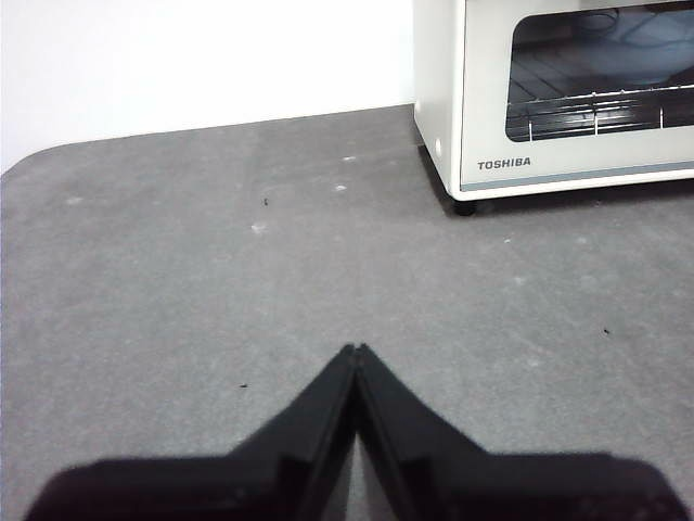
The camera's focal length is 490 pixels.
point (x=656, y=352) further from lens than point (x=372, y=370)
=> Yes
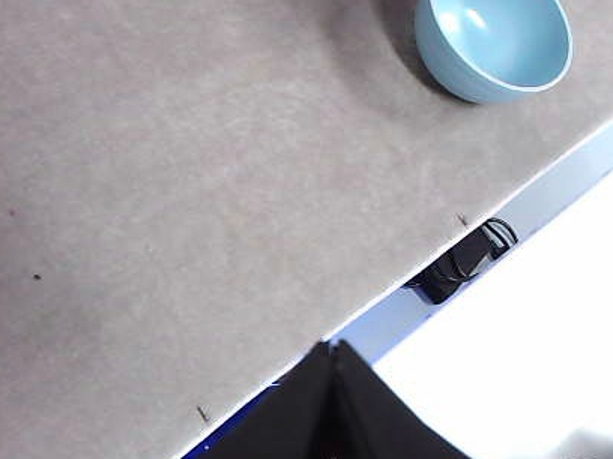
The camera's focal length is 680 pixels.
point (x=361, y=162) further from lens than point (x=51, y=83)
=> Yes
